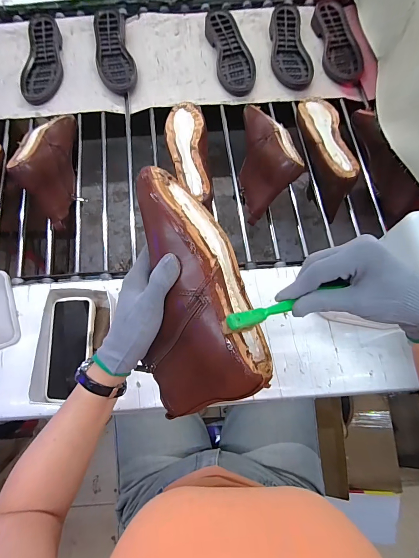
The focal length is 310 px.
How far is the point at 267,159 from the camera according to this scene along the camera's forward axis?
635 mm

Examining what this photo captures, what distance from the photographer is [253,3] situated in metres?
0.947

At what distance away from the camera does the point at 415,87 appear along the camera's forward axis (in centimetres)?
58.1

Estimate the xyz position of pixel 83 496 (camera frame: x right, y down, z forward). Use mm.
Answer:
(-460, 795, 1047)

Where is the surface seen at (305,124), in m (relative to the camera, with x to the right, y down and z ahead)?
(0.204, -0.326, 0.697)

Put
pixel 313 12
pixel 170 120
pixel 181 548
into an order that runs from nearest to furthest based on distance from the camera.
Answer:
pixel 181 548 < pixel 170 120 < pixel 313 12

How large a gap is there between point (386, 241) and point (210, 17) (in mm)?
782

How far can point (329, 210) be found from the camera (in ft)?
2.330

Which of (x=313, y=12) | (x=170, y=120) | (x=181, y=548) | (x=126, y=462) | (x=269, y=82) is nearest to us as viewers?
(x=181, y=548)

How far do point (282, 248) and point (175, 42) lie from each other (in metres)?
0.628

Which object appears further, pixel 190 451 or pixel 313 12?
pixel 313 12

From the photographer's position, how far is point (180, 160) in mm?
648

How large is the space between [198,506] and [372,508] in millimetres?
1019

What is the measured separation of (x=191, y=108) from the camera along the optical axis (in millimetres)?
696

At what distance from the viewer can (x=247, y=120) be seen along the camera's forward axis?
70.8cm

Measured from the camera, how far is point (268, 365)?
0.291 meters

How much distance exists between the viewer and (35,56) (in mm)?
826

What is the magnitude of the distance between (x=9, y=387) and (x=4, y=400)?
2.2 cm

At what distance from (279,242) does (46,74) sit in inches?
29.19

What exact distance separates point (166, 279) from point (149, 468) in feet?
1.358

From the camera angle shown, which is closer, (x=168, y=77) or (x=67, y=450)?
(x=67, y=450)

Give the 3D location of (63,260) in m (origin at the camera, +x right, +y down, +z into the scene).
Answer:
(-0.304, -0.036, 0.631)

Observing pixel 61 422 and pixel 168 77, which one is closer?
pixel 61 422
